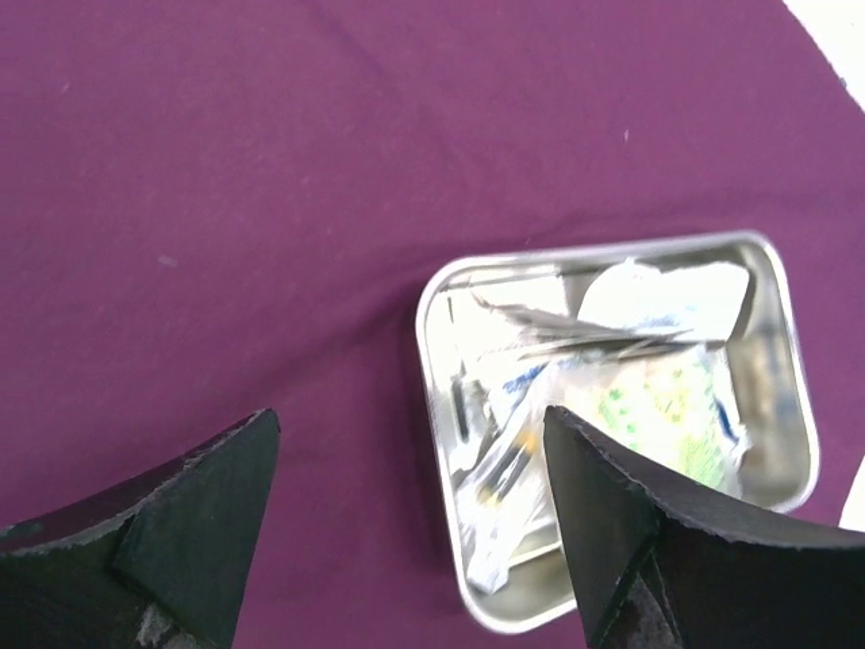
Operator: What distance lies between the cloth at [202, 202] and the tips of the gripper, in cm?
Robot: roughly 14.5 cm
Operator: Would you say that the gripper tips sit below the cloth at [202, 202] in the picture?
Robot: yes
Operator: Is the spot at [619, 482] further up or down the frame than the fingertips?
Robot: down
